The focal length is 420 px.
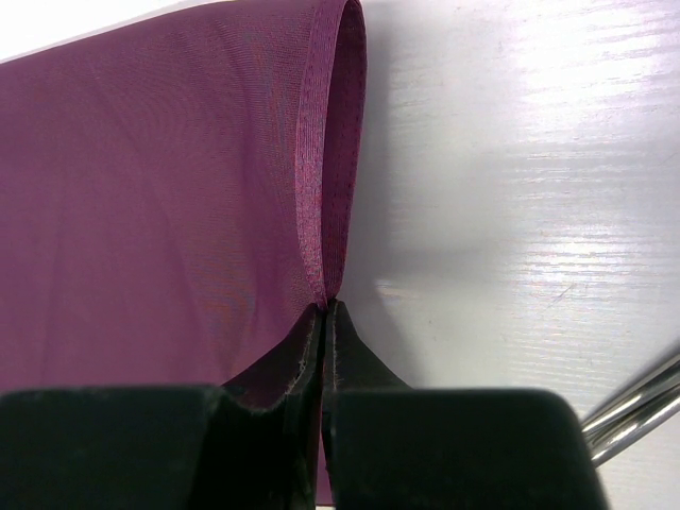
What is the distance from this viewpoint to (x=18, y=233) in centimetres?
22.4

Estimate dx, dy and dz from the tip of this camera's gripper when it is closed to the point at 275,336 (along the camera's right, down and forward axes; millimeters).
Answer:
(-24, 16, 39)

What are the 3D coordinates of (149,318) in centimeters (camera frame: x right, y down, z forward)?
(-9.9, 3.1, 21.4)

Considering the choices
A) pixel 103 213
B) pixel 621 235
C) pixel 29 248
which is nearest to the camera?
pixel 621 235

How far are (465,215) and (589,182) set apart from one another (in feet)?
0.135

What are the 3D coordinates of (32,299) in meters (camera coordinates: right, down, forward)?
(-0.179, 0.024, 0.240)

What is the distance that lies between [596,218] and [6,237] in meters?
0.284

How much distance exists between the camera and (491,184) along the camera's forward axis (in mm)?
148

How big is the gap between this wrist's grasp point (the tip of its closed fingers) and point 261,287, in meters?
0.046

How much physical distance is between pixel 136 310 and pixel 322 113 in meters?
0.151

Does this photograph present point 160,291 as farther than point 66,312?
No

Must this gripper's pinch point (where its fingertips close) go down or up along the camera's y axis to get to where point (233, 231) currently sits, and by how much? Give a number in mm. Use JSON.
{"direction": "up", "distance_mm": 31}

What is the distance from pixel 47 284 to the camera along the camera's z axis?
23.2 cm

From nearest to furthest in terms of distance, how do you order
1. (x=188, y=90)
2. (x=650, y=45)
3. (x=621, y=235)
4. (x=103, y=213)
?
(x=650, y=45), (x=621, y=235), (x=188, y=90), (x=103, y=213)

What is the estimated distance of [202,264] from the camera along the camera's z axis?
0.627ft

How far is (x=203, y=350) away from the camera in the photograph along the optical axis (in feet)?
0.684

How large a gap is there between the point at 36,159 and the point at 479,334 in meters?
0.222

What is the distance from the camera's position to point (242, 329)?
7.74 inches

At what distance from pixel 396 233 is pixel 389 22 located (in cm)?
7.3

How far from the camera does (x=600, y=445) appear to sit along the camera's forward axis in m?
0.170

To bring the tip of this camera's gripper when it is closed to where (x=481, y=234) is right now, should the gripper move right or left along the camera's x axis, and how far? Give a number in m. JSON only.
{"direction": "right", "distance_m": 0.057}

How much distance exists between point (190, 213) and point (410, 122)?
101 mm

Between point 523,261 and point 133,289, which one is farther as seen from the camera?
point 133,289

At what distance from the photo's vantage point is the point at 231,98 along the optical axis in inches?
6.25

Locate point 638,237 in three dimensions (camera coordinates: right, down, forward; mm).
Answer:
(100, -7, 140)

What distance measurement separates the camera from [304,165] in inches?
5.35

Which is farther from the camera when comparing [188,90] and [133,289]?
[133,289]
